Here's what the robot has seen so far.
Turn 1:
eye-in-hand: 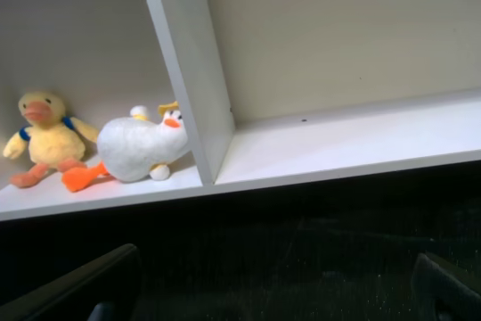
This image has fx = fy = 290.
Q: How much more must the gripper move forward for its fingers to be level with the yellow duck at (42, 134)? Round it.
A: ~29 cm
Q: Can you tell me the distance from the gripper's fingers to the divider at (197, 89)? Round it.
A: ~25 cm
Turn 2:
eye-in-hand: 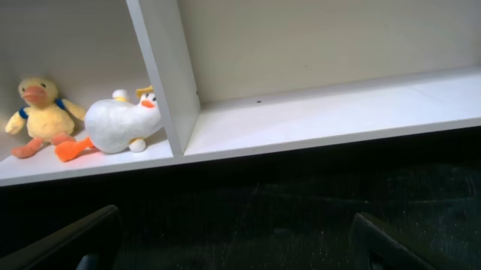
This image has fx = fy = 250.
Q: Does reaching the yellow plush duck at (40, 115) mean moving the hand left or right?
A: left
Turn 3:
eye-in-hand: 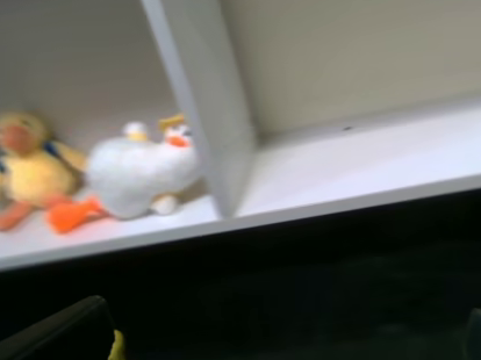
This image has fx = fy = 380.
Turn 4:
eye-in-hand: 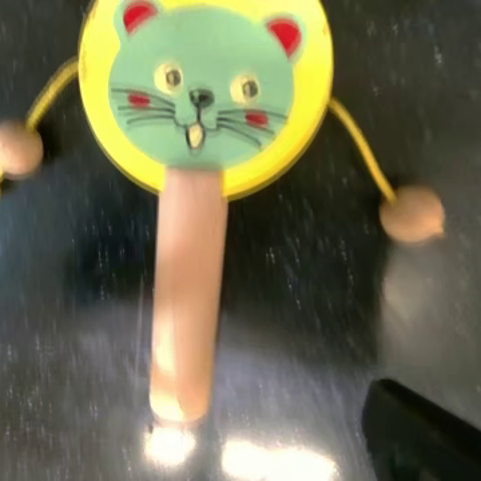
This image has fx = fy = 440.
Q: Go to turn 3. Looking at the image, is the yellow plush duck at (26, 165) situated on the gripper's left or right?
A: left
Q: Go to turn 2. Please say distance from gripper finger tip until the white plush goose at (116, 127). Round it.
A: ~28 cm
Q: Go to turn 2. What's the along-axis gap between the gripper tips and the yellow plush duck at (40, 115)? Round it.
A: ~29 cm
